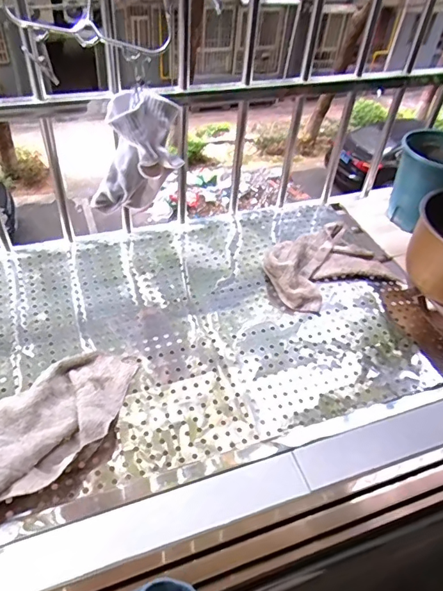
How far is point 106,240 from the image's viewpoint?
90.7cm

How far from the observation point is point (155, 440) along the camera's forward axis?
62.7 cm

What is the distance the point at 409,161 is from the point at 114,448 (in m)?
0.74

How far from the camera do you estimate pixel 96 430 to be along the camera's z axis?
0.60 m

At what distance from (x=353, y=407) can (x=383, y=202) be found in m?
0.54

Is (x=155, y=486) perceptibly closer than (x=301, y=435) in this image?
Yes

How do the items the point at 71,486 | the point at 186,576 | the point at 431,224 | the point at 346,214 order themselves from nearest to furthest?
the point at 186,576 → the point at 71,486 → the point at 431,224 → the point at 346,214

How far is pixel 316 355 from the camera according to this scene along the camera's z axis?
0.75 meters

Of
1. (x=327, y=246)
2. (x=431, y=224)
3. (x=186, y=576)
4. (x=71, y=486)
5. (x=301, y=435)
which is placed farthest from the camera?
(x=327, y=246)

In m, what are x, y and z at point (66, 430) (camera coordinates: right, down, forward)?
(-0.204, 0.178, 0.604)

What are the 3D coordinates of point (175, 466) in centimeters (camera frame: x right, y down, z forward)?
(-6.0, 22.6, 60.4)

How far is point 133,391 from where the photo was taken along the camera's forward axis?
2.230 feet

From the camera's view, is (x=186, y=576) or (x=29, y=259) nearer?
(x=186, y=576)

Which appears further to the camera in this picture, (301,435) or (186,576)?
(301,435)

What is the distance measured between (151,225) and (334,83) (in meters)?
0.44

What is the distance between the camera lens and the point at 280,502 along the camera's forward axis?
589 millimetres

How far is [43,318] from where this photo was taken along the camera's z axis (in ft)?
2.51

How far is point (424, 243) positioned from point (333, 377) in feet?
0.96

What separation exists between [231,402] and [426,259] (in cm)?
42.9

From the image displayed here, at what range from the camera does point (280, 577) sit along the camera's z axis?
0.54 metres

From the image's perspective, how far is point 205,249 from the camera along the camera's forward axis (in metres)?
0.91

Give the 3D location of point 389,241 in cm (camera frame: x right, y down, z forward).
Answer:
(35.6, -11.3, 96.9)

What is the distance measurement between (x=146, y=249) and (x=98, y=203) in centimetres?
18.6
